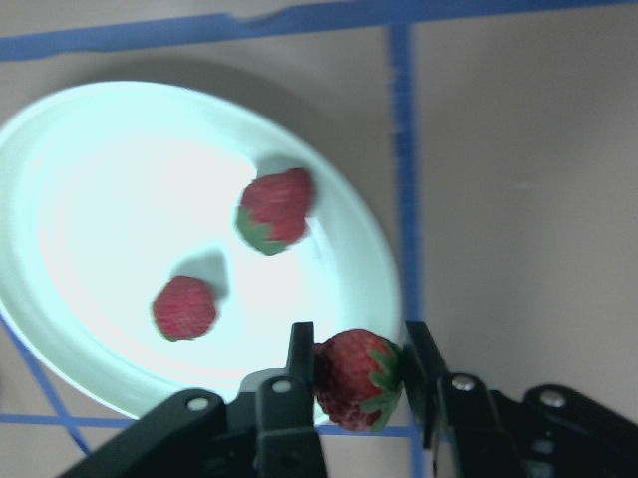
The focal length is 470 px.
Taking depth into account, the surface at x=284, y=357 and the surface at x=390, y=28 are 16.8cm apart.
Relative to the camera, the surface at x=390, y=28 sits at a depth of 17.5cm.
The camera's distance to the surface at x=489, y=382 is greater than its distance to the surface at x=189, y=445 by 16.0cm.
